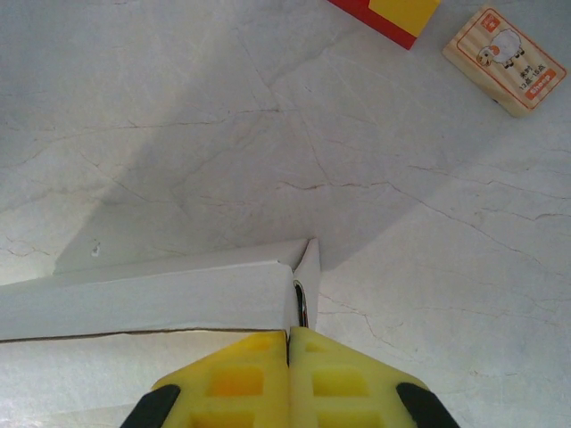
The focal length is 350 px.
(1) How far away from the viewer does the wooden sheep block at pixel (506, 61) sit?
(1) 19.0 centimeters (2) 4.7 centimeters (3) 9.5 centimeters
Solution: (1) 19.0 centimeters
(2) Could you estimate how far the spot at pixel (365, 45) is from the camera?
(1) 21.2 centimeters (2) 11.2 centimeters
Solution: (1) 21.2 centimeters
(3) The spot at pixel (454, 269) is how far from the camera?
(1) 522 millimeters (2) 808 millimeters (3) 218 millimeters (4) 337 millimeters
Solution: (3) 218 millimeters
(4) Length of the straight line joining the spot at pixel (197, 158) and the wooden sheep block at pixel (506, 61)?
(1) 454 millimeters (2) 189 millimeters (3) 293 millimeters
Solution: (2) 189 millimeters
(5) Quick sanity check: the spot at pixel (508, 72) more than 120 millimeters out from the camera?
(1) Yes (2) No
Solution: (1) Yes
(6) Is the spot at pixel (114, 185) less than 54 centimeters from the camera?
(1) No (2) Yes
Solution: (2) Yes
